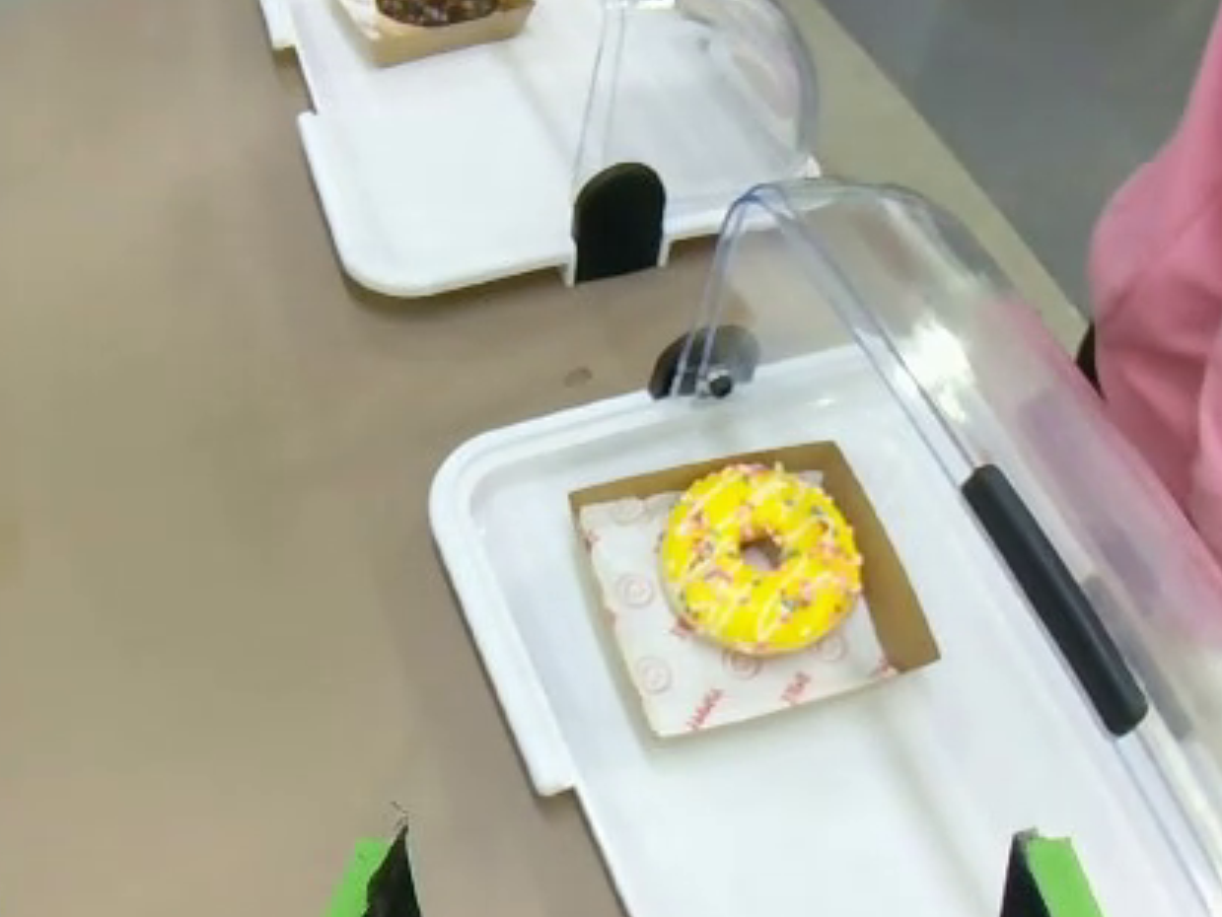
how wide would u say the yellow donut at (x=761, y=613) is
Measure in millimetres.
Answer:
Approximately 94 millimetres
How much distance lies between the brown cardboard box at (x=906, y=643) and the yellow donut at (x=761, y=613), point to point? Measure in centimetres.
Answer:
Approximately 7.1 centimetres
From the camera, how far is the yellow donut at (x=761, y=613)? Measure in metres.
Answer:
Approximately 0.481 metres
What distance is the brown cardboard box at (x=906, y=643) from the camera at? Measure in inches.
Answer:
Approximately 19.4 inches
